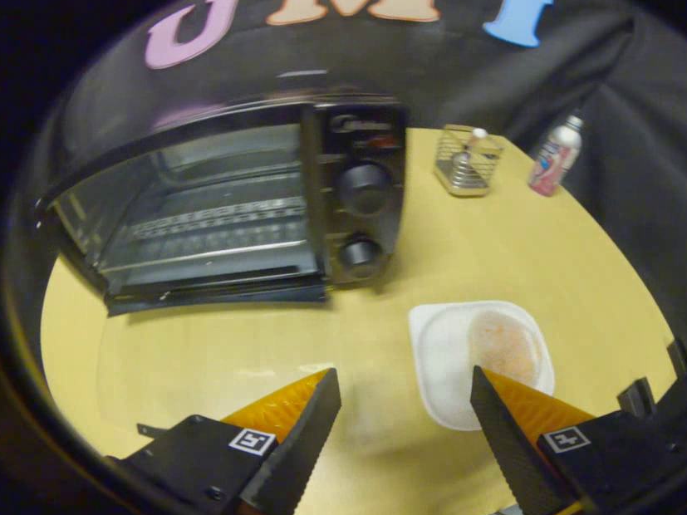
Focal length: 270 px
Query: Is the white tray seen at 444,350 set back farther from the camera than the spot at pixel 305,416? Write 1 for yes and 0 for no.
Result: 1
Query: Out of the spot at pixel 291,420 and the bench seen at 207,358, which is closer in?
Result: The spot at pixel 291,420 is closest.
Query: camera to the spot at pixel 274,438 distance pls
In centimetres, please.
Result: Looks like 7.1 centimetres.
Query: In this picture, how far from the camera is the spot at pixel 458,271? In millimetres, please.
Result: It's about 289 millimetres away.
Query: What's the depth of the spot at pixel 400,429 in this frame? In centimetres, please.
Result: I'd estimate 18.1 centimetres.
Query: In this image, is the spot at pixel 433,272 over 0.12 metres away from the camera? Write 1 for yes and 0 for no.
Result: 1
